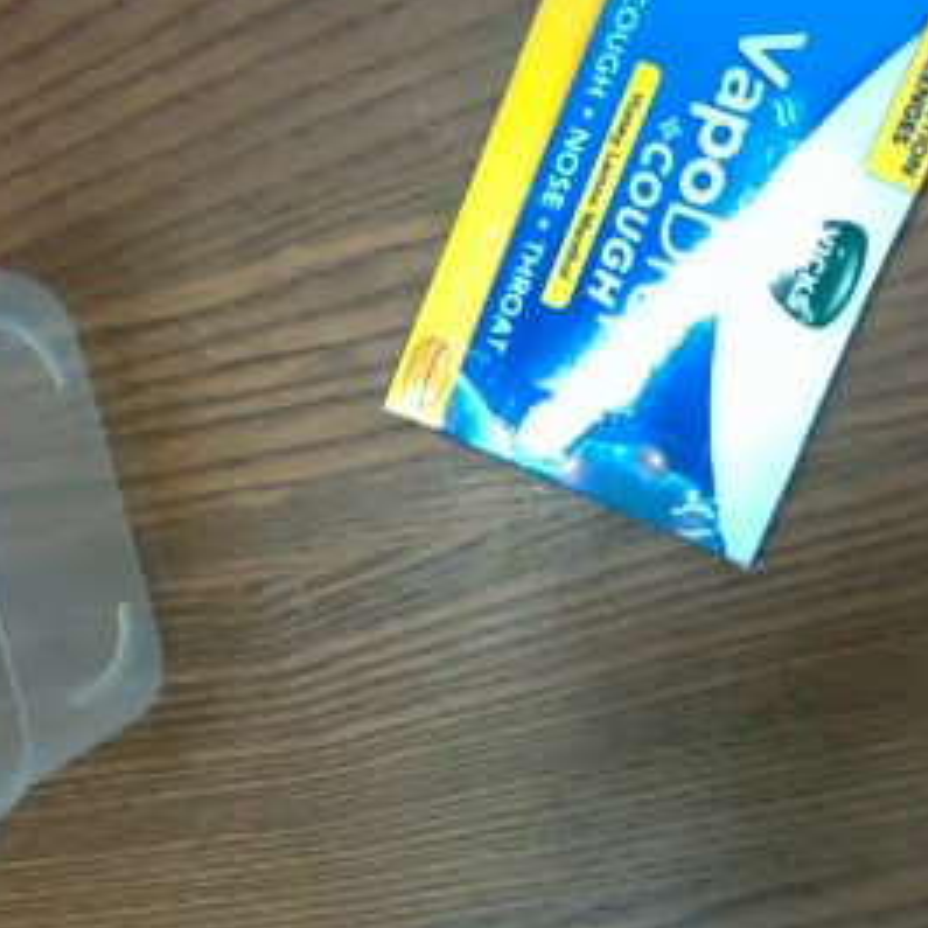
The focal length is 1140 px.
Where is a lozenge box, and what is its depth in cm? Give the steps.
Pixel: (744, 85)
Edges: (503, 114), (878, 279)
Size in the image = √((878 - 503)² + (279 - 114)²) = 410 px
Real size ≈ 7.8 cm
Depth = focal length × real size / size in the image = 1140 × 7.8 / 410 = 21.7 cm
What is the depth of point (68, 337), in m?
0.272
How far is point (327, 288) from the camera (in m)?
0.260
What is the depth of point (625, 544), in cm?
25.3
